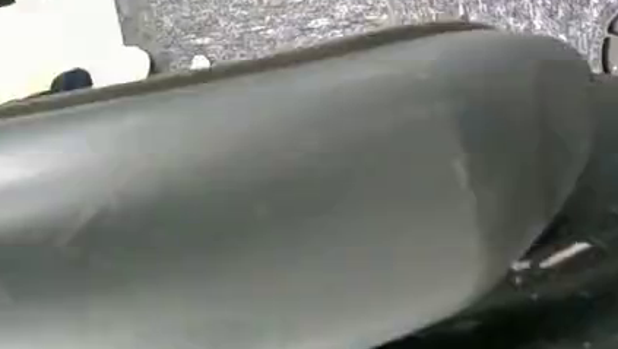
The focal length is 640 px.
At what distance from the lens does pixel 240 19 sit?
0.930 metres

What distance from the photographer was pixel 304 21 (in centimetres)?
85.4

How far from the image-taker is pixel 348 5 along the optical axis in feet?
2.609

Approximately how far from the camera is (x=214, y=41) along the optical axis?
98.9 cm

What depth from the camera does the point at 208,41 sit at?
3.281 feet

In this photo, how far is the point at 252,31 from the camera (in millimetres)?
924
